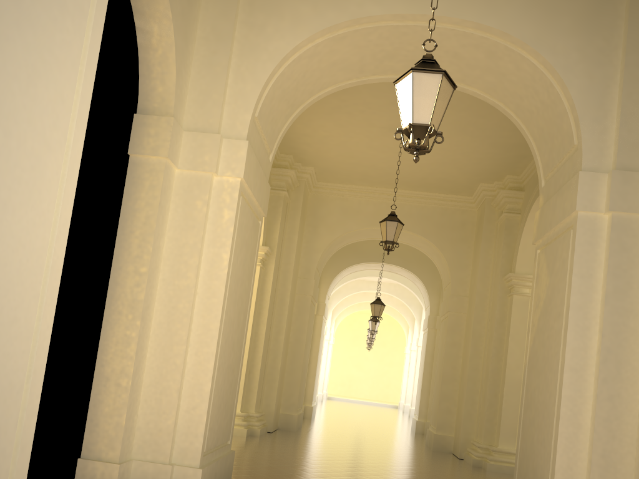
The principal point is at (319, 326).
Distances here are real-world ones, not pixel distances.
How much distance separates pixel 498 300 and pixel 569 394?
23.2 feet

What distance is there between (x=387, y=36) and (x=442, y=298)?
42.0 ft

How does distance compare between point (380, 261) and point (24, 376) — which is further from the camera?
point (380, 261)

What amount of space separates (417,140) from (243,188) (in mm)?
2480

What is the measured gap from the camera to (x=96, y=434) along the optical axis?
545cm

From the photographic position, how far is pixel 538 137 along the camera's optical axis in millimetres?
6877

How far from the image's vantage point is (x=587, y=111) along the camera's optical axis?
5786 mm

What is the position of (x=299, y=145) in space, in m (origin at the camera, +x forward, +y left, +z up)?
(12.33, 0.44, 4.09)

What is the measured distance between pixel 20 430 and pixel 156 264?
336 centimetres

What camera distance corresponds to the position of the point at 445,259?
14.3 meters

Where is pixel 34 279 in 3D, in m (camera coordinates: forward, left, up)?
(2.57, 1.34, 0.22)

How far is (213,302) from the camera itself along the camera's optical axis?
590 centimetres

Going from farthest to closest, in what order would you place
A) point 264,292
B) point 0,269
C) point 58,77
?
point 264,292 > point 58,77 > point 0,269

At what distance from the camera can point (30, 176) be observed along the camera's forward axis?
245 centimetres

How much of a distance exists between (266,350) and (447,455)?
16.5ft

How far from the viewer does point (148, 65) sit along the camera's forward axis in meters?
5.67

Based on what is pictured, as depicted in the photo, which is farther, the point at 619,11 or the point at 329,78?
the point at 329,78

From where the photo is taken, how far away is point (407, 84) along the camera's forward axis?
4.23 meters

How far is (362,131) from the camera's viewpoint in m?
11.2

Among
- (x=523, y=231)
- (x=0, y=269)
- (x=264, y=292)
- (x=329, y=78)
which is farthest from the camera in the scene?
(x=264, y=292)

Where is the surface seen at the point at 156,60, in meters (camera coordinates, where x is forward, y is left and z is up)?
(5.64, 1.68, 2.75)

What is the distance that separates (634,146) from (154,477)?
6.00 m

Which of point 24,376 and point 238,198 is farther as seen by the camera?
point 238,198
